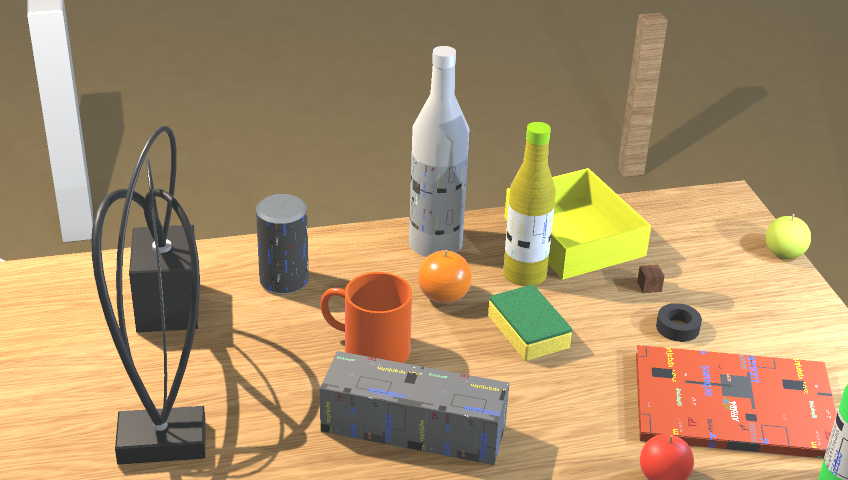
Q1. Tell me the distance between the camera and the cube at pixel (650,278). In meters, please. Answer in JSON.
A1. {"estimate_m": 1.75}

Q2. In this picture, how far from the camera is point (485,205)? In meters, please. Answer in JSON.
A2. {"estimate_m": 3.61}

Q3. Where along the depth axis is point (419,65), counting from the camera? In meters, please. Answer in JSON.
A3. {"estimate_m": 4.28}

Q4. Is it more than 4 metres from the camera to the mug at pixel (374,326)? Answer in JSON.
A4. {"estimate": false}

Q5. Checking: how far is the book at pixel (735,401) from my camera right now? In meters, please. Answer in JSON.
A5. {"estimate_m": 1.57}

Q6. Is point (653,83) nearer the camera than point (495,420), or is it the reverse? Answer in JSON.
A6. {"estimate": "point (495,420)"}

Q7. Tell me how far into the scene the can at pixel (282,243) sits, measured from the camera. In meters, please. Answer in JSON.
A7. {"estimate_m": 1.68}

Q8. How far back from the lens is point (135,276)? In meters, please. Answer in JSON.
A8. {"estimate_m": 1.61}

